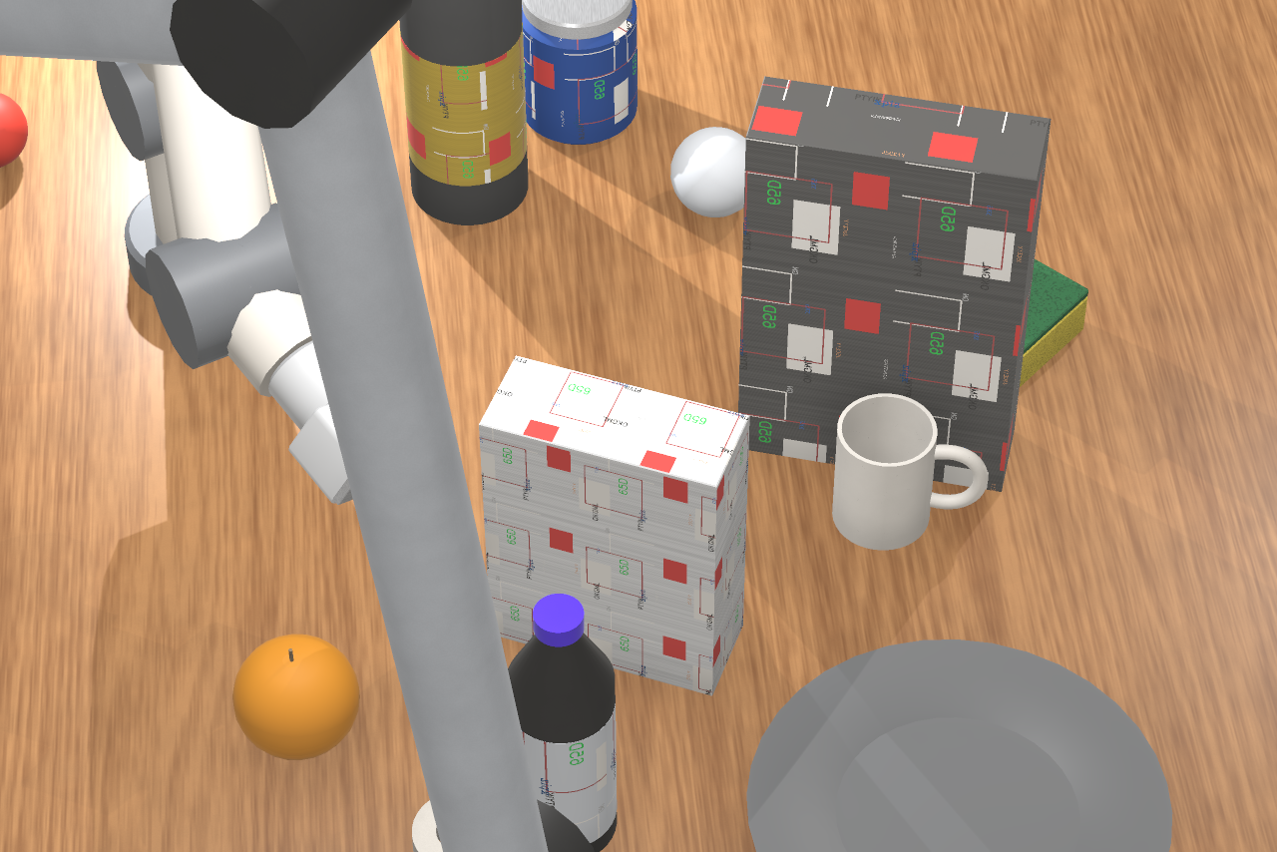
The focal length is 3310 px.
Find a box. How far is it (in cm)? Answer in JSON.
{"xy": [618, 518], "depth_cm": 205.8}
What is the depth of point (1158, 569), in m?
2.227
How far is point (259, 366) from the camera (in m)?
2.133
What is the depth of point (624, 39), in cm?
245.6
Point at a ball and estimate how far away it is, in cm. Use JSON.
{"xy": [710, 172], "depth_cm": 241.4}
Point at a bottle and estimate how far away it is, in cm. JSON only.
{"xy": [569, 717], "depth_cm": 196.0}
